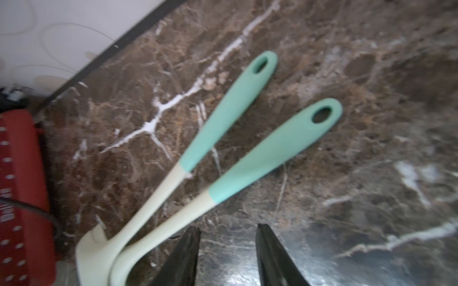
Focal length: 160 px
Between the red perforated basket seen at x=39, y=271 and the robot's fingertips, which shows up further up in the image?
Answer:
the robot's fingertips
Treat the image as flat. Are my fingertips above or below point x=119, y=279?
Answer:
above
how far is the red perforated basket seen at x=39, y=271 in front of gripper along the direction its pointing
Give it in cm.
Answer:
7.2 centimeters
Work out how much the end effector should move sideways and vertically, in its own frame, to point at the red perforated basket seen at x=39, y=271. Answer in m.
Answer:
left 0.293 meters, down 0.189 meters
